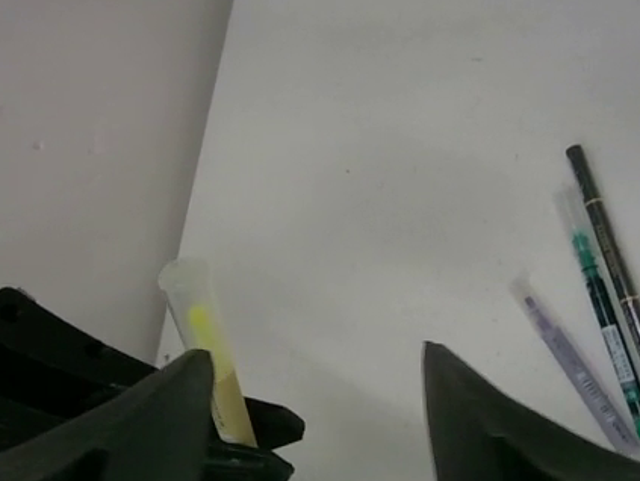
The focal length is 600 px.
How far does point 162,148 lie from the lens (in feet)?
2.492

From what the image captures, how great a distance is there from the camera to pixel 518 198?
36.5cm

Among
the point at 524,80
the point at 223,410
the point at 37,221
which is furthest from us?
the point at 37,221

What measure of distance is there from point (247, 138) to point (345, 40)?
17.0 centimetres

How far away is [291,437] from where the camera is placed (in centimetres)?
20.6

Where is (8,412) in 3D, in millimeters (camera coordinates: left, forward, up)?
(102, 194, -56)

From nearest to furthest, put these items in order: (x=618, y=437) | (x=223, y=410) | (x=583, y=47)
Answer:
(x=223, y=410)
(x=618, y=437)
(x=583, y=47)

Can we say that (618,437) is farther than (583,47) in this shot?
No

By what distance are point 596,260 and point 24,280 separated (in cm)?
62.4

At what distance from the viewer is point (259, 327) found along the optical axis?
58.5cm

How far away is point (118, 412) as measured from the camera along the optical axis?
0.327 ft

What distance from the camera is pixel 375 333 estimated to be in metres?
0.450

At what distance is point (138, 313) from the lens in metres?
0.783

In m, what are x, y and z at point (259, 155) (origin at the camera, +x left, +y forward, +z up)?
(0.062, 0.626, 0.087)

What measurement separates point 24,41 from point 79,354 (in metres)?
0.555

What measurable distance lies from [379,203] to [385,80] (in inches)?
3.87

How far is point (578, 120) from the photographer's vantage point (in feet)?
1.115

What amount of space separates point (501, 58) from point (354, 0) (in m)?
0.184

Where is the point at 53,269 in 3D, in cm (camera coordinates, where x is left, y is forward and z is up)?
(31.5, 71.5, -3.6)

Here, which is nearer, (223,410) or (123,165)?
(223,410)

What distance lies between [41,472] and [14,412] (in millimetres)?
141

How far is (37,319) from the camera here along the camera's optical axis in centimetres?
22.0

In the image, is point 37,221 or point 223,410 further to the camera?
point 37,221
